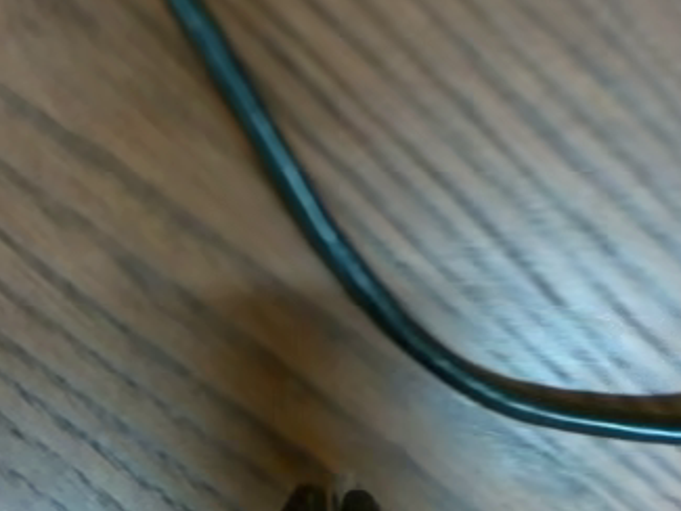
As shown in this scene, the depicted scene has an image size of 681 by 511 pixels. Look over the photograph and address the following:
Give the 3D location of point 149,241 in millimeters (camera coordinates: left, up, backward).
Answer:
(28, 2, -101)

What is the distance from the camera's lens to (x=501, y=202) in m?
0.103

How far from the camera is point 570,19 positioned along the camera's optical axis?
10.2 cm

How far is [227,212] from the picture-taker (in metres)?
0.101

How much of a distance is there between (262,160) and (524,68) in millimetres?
41

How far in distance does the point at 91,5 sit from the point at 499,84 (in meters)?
0.060

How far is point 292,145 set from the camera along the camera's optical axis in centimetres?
10.1

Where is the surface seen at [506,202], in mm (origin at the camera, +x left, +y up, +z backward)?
(-25, 8, -103)

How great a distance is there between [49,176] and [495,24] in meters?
0.069

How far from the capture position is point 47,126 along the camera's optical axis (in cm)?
9.9

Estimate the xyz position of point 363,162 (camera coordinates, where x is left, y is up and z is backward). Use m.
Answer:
(-0.003, 0.014, -0.102)

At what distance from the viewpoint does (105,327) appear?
0.102 m

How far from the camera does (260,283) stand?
10.2 centimetres

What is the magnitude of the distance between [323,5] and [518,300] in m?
0.052

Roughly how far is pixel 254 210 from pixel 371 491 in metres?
0.047

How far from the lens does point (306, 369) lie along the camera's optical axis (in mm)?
103

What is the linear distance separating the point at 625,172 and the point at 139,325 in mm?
77

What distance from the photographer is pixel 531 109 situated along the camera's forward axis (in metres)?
0.102
